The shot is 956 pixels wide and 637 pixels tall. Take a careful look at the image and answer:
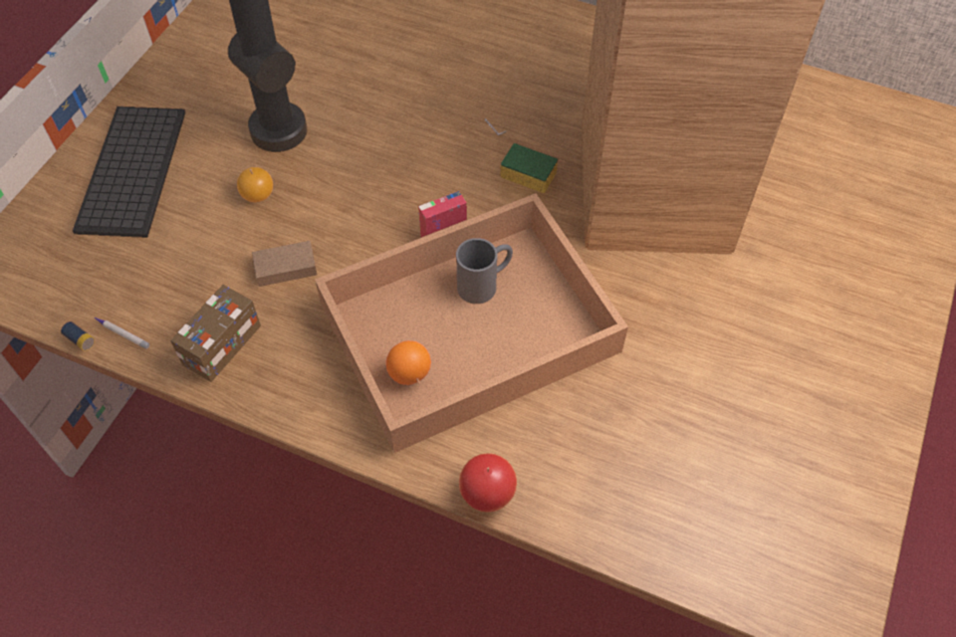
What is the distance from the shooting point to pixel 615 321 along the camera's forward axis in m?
1.522

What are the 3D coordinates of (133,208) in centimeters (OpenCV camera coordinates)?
(-60.2, -19.3, 171.9)

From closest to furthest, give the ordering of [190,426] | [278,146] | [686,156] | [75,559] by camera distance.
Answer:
[686,156], [278,146], [75,559], [190,426]

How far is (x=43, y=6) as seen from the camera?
10.253ft

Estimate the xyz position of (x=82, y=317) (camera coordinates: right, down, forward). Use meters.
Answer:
(-0.651, -0.002, 1.615)

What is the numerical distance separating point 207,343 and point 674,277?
2.524ft

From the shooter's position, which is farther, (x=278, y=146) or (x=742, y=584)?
(x=278, y=146)

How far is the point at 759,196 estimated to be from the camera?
175.6cm

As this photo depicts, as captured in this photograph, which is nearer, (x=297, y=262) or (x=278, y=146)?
(x=297, y=262)

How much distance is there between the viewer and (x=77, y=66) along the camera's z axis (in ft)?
5.875

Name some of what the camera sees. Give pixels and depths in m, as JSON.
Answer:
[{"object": "battery", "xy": [78, 335], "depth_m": 1.564}, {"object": "pen", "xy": [123, 333], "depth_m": 1.585}]

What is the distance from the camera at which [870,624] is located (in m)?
1.341

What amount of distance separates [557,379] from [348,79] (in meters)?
0.775

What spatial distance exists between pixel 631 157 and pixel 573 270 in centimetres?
21.5

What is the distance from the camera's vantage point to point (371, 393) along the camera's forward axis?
4.765 feet

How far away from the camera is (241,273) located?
5.457 feet

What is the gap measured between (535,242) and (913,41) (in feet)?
2.644

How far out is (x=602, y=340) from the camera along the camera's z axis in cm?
151.2
